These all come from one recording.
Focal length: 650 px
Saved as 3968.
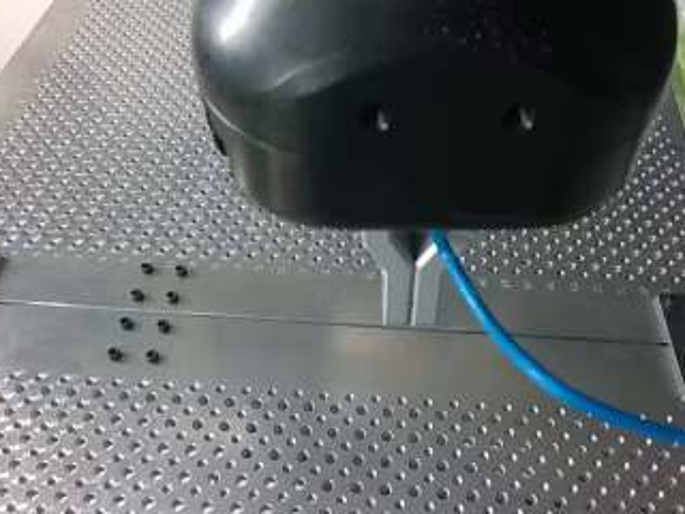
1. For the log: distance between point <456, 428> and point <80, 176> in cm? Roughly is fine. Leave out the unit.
45
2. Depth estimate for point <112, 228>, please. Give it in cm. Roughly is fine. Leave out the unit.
62
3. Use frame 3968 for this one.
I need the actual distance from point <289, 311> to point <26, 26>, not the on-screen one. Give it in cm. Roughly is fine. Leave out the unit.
59
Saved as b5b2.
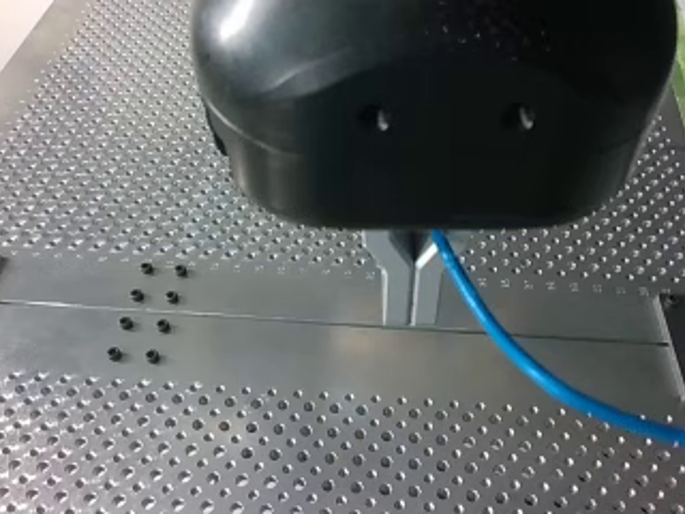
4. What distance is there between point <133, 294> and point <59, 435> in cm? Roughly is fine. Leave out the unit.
13
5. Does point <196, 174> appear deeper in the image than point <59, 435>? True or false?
True.
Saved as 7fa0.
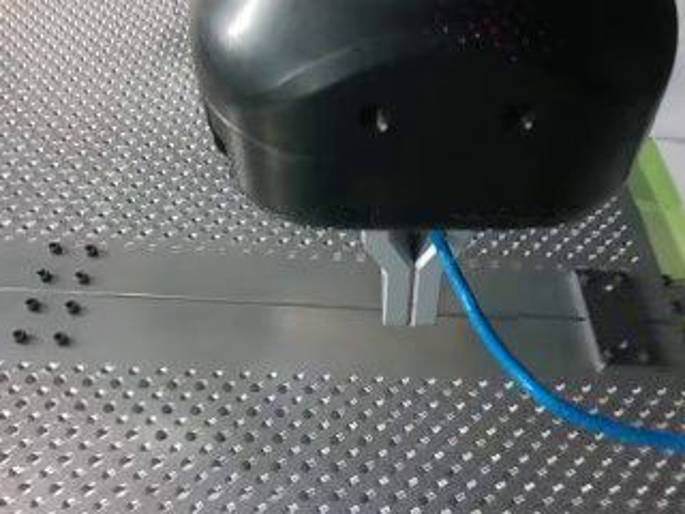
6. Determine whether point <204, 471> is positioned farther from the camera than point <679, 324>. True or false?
False.
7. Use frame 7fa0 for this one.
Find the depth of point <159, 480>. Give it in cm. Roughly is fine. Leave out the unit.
43
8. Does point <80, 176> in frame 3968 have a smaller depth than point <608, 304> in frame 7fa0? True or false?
False.
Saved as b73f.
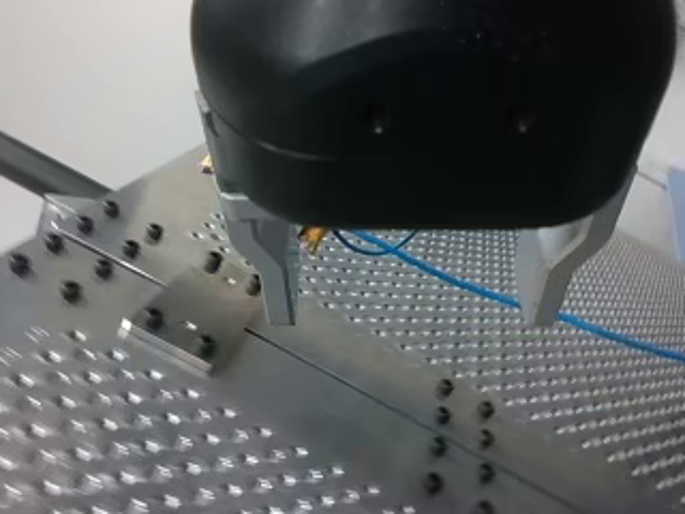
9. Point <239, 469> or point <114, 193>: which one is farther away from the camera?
point <114, 193>
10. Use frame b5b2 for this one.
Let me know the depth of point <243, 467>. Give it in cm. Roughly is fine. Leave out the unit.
46
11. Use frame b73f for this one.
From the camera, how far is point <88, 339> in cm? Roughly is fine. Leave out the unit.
32
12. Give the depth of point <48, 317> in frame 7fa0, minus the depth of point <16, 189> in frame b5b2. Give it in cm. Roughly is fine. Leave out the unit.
-14
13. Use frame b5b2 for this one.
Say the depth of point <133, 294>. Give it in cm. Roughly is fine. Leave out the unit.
56
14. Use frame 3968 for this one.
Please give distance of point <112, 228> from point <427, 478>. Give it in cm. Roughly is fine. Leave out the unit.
37
